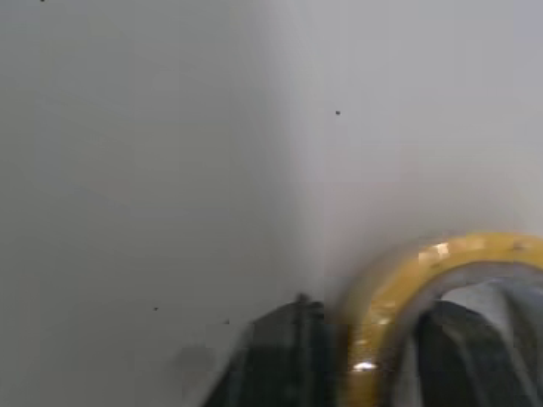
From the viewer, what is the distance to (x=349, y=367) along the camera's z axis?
0.086 metres

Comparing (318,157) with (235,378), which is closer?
(235,378)

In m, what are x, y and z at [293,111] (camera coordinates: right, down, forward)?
(0.004, -0.015, 0.096)

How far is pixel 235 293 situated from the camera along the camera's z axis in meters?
0.093

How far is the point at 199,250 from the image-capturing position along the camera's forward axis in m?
0.093

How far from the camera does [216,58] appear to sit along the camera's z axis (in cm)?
9.6

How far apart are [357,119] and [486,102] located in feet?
0.075

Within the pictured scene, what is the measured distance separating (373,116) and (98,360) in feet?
0.194

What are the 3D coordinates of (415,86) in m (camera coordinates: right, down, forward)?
(0.024, -0.020, 0.098)

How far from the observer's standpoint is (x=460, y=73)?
0.098 metres

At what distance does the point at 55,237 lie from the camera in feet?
0.303

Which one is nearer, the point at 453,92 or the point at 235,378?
the point at 235,378

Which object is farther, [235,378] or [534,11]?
[534,11]

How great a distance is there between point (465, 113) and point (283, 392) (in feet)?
0.191

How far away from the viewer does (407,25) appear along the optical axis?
0.323 feet

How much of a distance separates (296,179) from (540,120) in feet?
0.145

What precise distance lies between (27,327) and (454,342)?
6.4 centimetres

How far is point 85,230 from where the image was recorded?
93mm

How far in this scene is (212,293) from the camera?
93 mm

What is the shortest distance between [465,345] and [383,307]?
0.016 metres

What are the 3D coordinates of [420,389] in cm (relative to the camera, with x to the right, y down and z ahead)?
(2.3, 2.9, 8.6)
